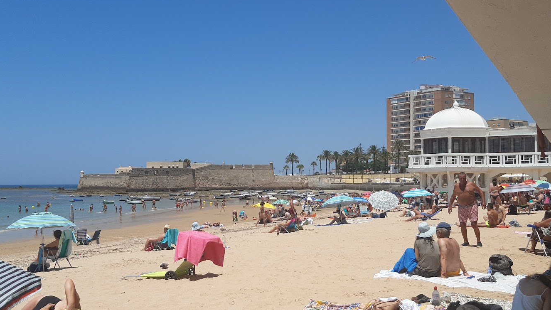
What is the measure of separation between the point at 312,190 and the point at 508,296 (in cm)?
6050

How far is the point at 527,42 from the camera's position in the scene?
2.51 meters

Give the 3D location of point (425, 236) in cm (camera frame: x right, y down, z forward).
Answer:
(232, 126, 693)

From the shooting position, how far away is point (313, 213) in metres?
27.0

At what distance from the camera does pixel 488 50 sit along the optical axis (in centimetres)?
269

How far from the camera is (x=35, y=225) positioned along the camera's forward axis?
32.2 feet

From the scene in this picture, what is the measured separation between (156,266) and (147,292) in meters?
2.55

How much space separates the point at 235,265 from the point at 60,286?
10.7 feet

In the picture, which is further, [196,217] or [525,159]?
[196,217]

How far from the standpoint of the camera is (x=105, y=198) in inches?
2624

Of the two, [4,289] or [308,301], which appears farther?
[308,301]

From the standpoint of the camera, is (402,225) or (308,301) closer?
(308,301)

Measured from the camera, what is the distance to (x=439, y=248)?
693 centimetres

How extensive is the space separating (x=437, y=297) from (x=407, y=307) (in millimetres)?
418

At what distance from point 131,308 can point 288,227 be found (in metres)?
10.1

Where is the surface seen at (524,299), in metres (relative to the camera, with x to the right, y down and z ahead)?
(2.37, 1.38, 4.29)

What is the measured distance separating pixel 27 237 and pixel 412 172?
2078 centimetres

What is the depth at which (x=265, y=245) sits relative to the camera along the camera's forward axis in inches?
463

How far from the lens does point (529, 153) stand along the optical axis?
21.3m

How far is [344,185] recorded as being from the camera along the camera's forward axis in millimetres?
65079

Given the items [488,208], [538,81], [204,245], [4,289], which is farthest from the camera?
[488,208]

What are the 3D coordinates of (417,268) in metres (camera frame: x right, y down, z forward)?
(2.20, 1.75, 6.90)

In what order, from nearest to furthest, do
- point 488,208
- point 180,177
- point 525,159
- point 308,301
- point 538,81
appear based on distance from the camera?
1. point 538,81
2. point 308,301
3. point 488,208
4. point 525,159
5. point 180,177
